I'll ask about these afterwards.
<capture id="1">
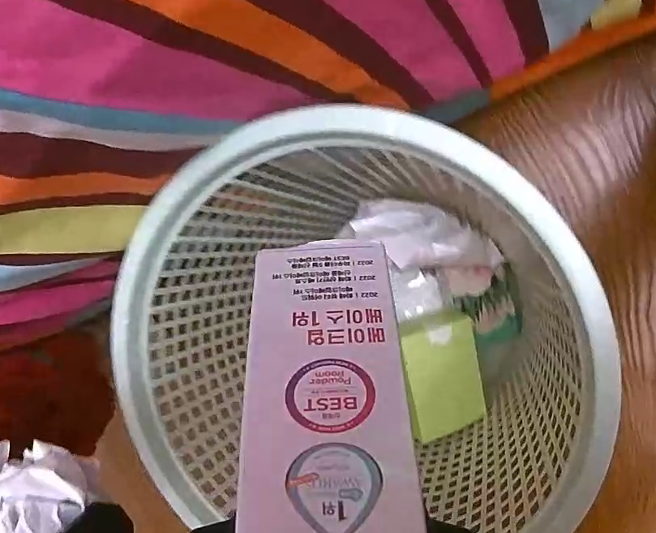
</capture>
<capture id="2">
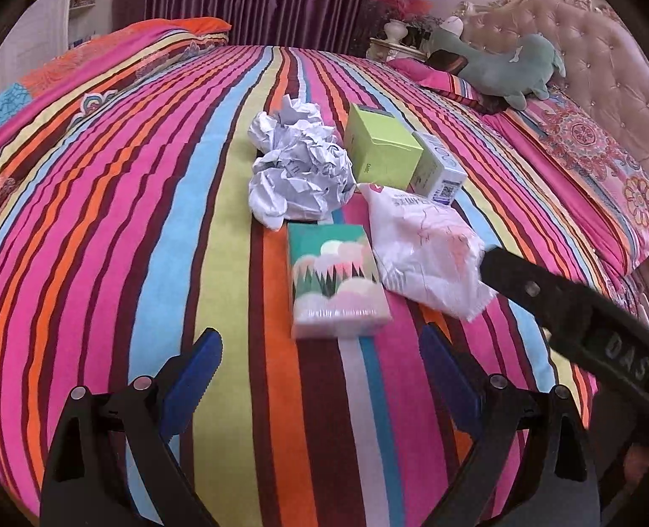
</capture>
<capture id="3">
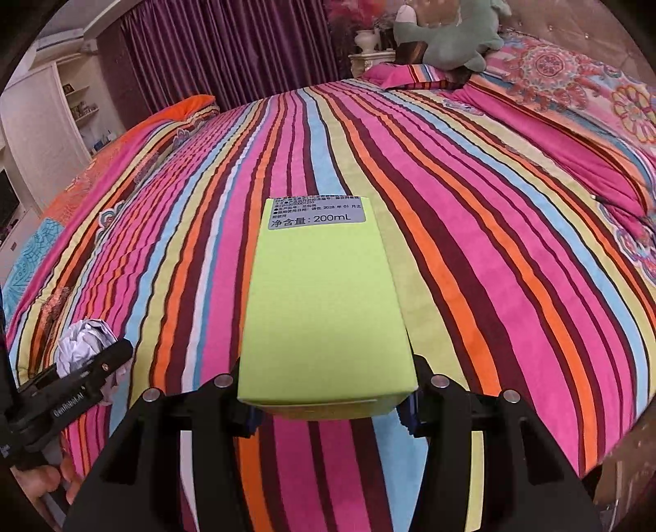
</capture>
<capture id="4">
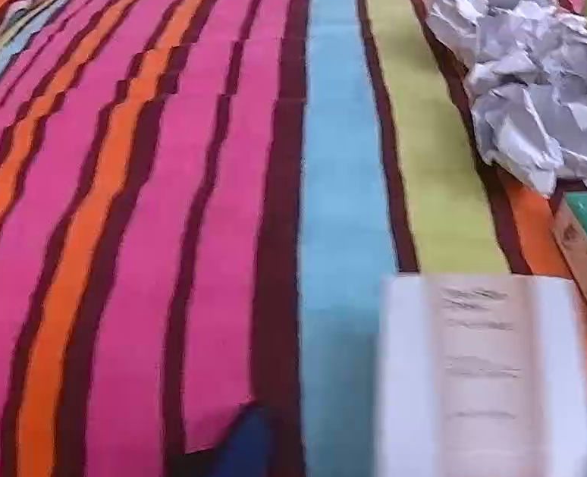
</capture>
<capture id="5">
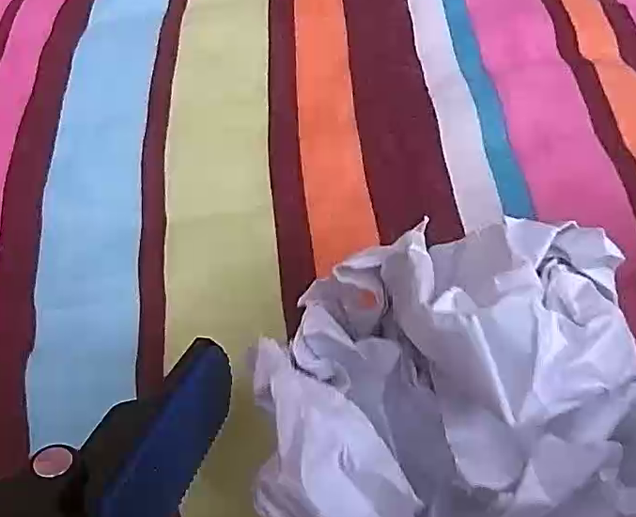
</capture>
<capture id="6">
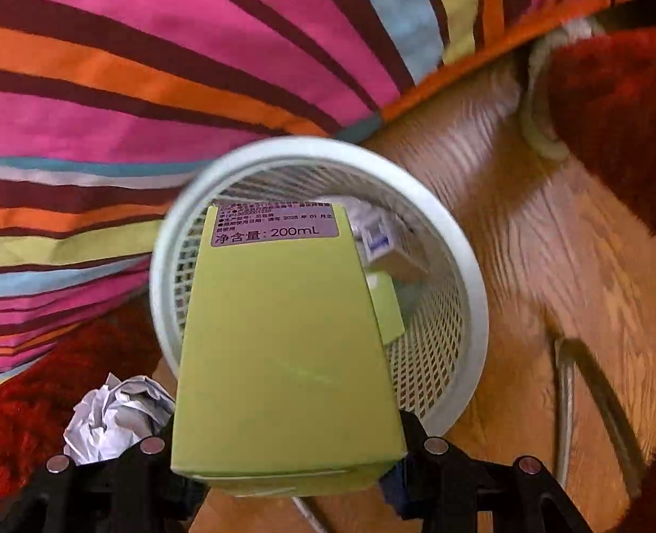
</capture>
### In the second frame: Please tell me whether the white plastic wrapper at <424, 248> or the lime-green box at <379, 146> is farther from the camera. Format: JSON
{"value": "lime-green box"}

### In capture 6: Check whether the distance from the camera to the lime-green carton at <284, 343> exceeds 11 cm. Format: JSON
{"value": false}

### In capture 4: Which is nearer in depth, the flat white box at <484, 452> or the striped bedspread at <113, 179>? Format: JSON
{"value": "flat white box"}

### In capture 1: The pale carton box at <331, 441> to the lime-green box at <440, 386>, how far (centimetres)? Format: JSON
{"value_cm": 27.1}

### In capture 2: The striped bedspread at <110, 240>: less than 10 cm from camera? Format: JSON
{"value": false}

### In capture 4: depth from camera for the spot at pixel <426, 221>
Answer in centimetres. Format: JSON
{"value_cm": 15.4}

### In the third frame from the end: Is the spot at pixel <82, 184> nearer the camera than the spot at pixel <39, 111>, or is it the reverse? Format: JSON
{"value": "spot at pixel <82, 184>"}

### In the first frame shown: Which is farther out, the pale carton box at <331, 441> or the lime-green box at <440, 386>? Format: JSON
{"value": "lime-green box"}

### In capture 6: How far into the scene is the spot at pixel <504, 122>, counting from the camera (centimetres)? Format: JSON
{"value_cm": 33.0}

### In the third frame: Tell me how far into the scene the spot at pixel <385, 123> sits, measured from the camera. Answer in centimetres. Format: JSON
{"value_cm": 45.9}

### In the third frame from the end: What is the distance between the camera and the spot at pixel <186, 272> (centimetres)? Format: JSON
{"value_cm": 15.0}

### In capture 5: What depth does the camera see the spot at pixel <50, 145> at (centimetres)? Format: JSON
{"value_cm": 15.9}

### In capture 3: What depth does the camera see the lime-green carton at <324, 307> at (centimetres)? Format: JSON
{"value_cm": 7.6}

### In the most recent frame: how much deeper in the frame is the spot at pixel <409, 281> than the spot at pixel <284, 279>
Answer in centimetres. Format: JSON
{"value_cm": 26.5}

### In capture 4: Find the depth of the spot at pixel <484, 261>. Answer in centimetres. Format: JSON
{"value_cm": 14.1}

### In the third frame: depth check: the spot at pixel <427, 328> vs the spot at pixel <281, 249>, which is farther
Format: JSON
{"value": "spot at pixel <427, 328>"}

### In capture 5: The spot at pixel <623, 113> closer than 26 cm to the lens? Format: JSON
{"value": true}

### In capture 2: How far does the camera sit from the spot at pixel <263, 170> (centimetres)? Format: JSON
{"value_cm": 15.7}

